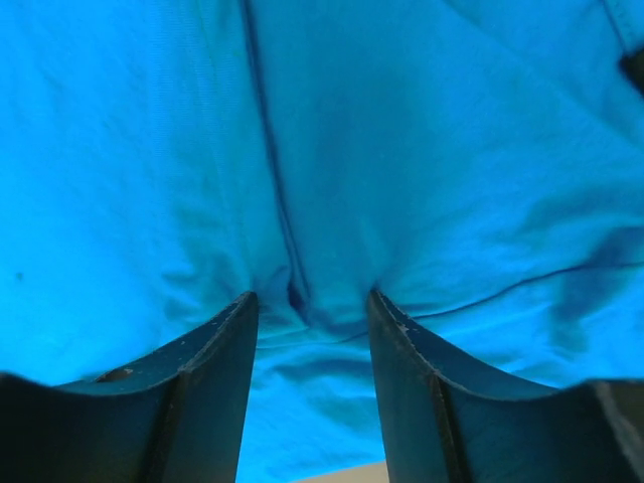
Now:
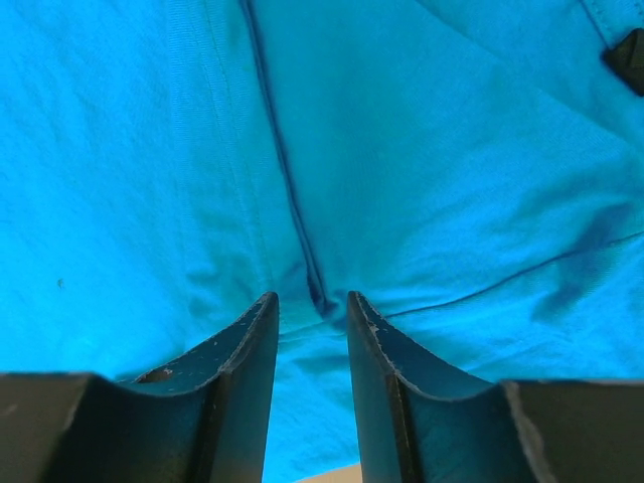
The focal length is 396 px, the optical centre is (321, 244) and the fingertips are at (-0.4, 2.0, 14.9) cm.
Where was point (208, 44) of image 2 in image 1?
[194, 23]
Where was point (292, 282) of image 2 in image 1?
[276, 285]
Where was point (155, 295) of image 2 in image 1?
[128, 295]
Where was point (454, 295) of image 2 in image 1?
[454, 303]
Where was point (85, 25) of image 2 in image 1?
out of view
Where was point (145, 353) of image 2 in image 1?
[114, 354]
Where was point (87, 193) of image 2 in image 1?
[53, 182]
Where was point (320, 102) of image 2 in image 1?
[317, 93]
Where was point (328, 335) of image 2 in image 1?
[318, 342]
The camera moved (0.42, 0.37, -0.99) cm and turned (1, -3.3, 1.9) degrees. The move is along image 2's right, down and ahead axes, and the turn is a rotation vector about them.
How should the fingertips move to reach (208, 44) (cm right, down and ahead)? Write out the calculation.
Match in image 1: (194, 23)
Lens distortion: small
Without the rotation = (194, 23) rotated by (-1, 3.3, -1.9) degrees = (213, 39)
Disparity in x = 213 - 208 = 5 px, too small to triangulate
Depth by eye ≈ 13.0 cm
Right of the camera ≈ -3.8 cm
Down from the camera ≈ -6.7 cm
From the fingertips = (right, down, depth) - fingertips = (-3.8, -6.7, 13.0) - (-0.4, 2.0, 14.9) = (-3.4, -8.7, -1.9) cm
Between the fingers? no
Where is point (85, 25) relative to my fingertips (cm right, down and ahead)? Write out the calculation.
Match in image 1: out of view, so can't triangulate
Depth by eye ≈ 14.0 cm
Right of the camera ≈ -8.5 cm
Down from the camera ≈ -7.9 cm
From the fingertips = (right, down, depth) - fingertips = (-8.5, -7.9, 14.0) - (-0.4, 2.0, 14.9) = (-8.1, -9.9, -0.9) cm
Between the fingers? no
